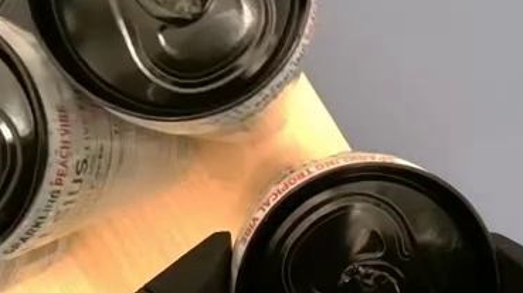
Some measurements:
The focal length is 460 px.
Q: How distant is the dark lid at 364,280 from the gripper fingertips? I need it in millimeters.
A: 13
